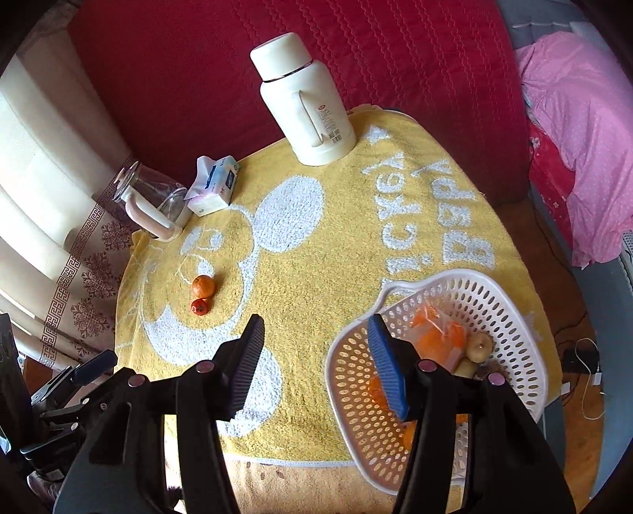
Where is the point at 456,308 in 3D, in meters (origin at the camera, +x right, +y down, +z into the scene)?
(0.137, 0.047, 0.201)

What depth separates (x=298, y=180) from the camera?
425 millimetres

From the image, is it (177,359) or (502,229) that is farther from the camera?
(177,359)

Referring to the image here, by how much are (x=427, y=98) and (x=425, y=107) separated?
0.04m

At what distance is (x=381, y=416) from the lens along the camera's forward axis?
195 mm

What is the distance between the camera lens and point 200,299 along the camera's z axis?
14.28 inches

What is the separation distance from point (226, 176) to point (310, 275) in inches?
12.54

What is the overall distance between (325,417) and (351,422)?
7.2cm

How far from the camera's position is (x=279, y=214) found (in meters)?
0.39

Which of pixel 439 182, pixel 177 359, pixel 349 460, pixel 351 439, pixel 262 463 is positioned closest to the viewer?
pixel 351 439

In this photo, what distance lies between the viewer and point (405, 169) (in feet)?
1.12

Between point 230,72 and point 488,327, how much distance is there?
1.01m

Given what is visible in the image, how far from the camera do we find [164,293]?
43.4cm

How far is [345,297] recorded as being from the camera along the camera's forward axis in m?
0.29

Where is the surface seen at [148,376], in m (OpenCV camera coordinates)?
(-0.320, 0.226, 0.350)

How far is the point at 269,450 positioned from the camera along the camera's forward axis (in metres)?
0.22

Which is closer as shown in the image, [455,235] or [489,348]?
[489,348]

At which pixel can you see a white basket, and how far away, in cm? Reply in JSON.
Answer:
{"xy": [509, 316], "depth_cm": 14.8}
